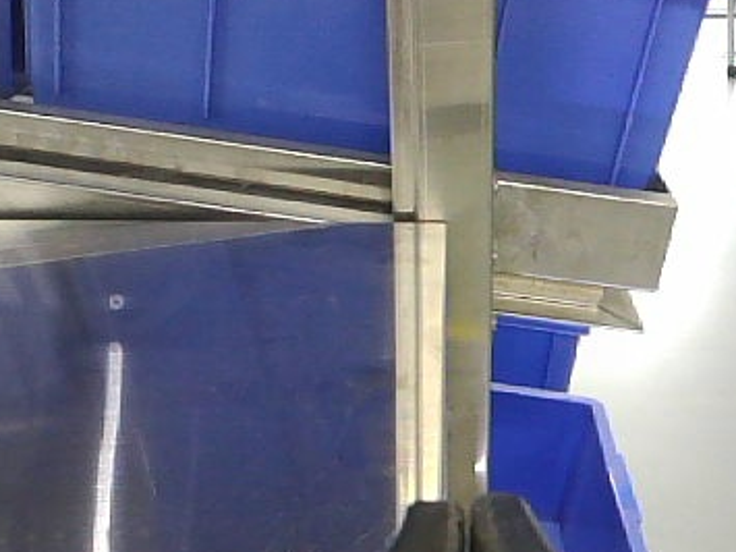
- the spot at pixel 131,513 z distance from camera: 38.1 centimetres
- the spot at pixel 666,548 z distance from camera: 151.5 centimetres
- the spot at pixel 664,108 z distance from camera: 70.9 centimetres
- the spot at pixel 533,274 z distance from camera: 71.9 centimetres
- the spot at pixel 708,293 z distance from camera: 231.5 centimetres
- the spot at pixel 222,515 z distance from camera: 37.7 centimetres
